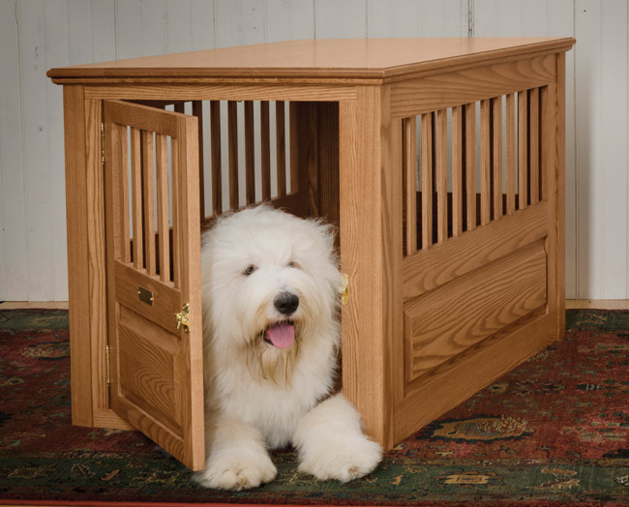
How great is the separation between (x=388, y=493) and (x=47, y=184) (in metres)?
2.46

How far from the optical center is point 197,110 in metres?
3.11

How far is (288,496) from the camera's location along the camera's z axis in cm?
228

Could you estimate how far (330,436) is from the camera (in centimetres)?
244

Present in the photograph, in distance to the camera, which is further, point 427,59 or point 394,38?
point 394,38

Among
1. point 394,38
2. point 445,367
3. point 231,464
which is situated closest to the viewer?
point 231,464

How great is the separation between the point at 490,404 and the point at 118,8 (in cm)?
229

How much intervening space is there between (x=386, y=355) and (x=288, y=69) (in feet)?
2.44

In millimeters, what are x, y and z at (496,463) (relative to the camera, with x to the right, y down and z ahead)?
(445, 513, 2459)

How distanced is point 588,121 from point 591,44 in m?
0.30

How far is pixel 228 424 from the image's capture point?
2.51 meters

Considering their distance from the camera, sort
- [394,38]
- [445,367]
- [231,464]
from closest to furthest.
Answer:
[231,464] → [445,367] → [394,38]

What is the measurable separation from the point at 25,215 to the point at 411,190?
7.19 feet

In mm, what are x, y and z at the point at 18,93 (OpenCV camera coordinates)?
(-1218, -660, 4156)

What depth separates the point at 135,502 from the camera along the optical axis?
89.2 inches

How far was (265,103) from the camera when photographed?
355 centimetres

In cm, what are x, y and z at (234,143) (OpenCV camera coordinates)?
(-27, -38, 347)

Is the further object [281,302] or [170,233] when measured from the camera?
[170,233]

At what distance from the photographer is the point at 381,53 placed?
2.85 m

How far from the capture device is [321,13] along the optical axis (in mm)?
4074

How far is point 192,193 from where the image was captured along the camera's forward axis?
7.25ft

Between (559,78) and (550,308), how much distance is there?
0.79 metres
